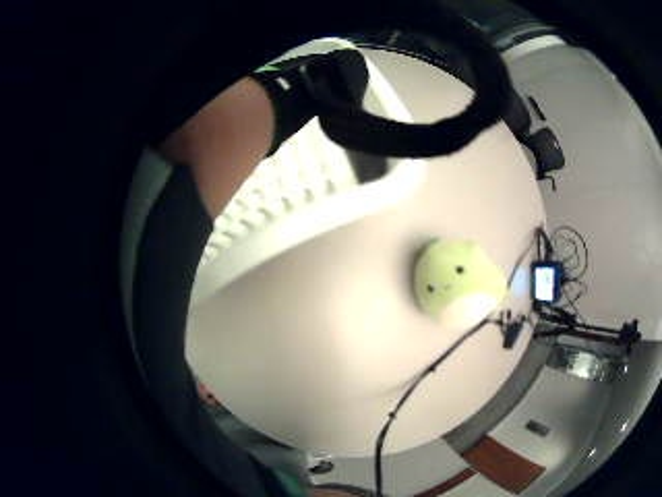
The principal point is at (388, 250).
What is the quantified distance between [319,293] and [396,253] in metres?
0.117

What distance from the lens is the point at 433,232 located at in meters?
0.268

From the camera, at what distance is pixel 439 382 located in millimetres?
278

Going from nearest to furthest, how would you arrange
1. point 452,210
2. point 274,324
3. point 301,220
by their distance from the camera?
point 301,220
point 274,324
point 452,210

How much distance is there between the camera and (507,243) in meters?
0.359

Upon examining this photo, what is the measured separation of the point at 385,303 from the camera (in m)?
0.229

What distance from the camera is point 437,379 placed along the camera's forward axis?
0.904 ft

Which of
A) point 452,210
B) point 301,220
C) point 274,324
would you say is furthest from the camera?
point 452,210

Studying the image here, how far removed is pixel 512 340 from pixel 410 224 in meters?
0.463

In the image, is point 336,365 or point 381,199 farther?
point 336,365

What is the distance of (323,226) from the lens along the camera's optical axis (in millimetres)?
89

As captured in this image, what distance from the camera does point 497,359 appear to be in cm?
37.1

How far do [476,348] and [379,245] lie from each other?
34.0cm

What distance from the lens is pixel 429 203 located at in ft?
0.883

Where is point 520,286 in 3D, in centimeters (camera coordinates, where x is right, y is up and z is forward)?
(40.5, -11.1, 40.8)

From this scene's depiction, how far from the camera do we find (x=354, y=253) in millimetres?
220

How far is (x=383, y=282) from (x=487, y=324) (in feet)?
0.950

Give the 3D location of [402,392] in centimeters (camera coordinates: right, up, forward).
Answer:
(2.5, -24.9, 22.8)

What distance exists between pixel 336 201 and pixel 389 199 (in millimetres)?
33

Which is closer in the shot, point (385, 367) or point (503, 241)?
point (385, 367)

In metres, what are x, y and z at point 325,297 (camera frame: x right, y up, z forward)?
(-0.078, -0.059, 0.200)

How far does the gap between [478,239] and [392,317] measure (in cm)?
22.8

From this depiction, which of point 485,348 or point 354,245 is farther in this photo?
point 485,348
